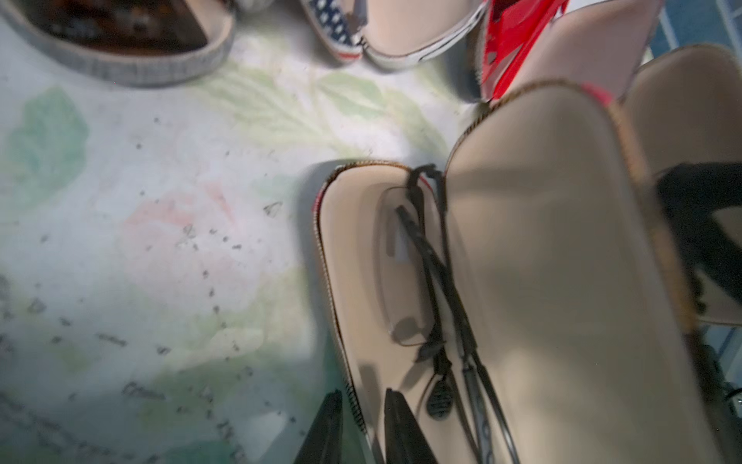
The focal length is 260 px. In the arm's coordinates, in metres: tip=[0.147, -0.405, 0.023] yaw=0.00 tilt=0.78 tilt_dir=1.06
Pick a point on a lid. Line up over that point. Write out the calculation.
Lid: at (405, 33)
Going straight down, the gripper lands at: (363, 393)
Offset right in the image: about 0.014 m
Offset up in the image: about 0.137 m
Image right, in the arm's axes = (cos(yaw), sin(yaw)) = (cos(0.00), sin(0.00)) = (1.000, 0.000)
Image up, in the arm's axes = (-sin(yaw), cos(yaw)) = (0.000, 1.000)
Move = offset right * image right + offset up * image up = 0.014 * (1.000, 0.000) + 0.137 * (0.000, 1.000) = (0.014, 0.137) m
Target = tip + move = (0.147, -0.405) + (0.014, 0.137) = (0.161, -0.268) m
Length of the move = sqrt(0.014^2 + 0.137^2) = 0.138 m
Lined up before the move (within 0.02 m)? 0.138 >= 0.02, so no
